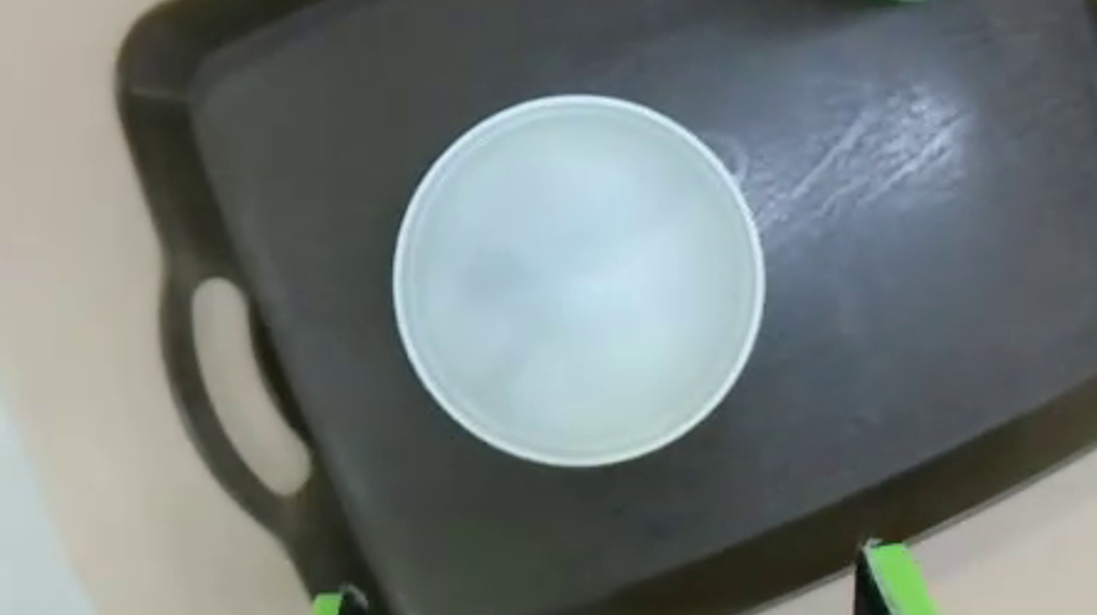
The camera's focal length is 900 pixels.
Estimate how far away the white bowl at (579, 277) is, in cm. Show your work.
Real span ≈ 12.7 cm
Edge pixels: (579, 95), (579, 468)
Span in pixels = 468 - 95 = 373 px
Depth = focal length × real span / span in pixels = 900 × 12.7 / 373 = 30.6 cm
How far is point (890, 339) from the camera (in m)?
0.341
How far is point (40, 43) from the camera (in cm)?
30.7
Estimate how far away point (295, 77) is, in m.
0.317
